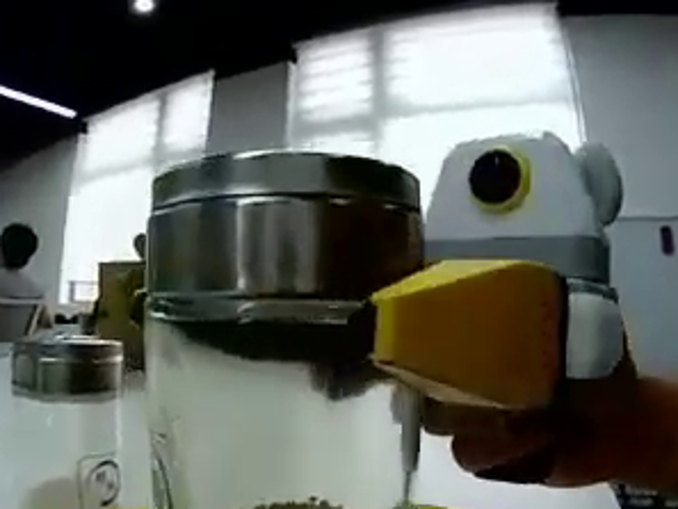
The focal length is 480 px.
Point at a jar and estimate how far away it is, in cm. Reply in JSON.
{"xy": [281, 437], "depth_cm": 8.1}
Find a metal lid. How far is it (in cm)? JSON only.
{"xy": [53, 364], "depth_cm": 18.7}
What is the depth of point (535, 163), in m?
0.160
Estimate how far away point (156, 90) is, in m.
3.493
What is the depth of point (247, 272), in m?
0.073
